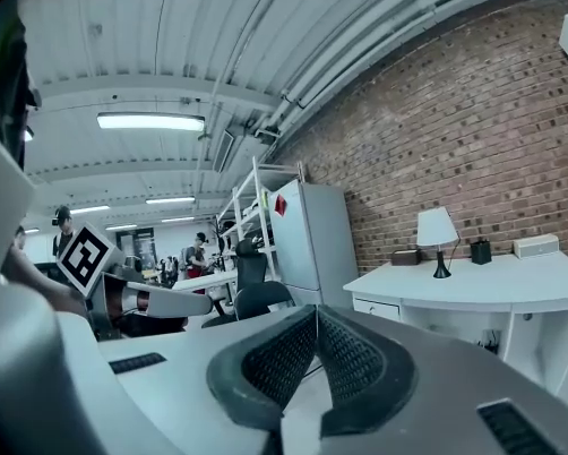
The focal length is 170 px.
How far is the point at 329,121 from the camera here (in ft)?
5.337

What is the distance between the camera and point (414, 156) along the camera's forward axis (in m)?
0.946

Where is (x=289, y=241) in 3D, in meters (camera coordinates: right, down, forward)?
(0.040, 0.118, 1.413)

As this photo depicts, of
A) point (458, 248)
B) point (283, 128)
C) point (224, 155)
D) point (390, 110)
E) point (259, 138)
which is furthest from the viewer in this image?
point (224, 155)

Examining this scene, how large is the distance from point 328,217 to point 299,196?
321 mm

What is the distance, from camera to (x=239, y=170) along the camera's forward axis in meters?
3.383

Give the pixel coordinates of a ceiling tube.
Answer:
(149, 121)

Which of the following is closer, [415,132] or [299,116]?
[415,132]

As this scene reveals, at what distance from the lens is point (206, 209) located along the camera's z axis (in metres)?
5.355

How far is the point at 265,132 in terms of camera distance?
2.149 metres

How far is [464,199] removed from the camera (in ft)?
2.289

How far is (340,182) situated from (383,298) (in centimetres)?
120.3

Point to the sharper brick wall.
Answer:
(496,147)

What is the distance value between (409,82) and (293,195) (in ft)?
4.325

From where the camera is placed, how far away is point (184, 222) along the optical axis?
5310 millimetres

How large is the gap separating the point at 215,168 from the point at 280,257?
2521 millimetres

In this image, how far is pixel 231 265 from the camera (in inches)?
157.73

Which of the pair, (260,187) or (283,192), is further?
(260,187)

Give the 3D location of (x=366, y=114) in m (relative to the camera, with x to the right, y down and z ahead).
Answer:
(0.711, -1.029, 1.233)
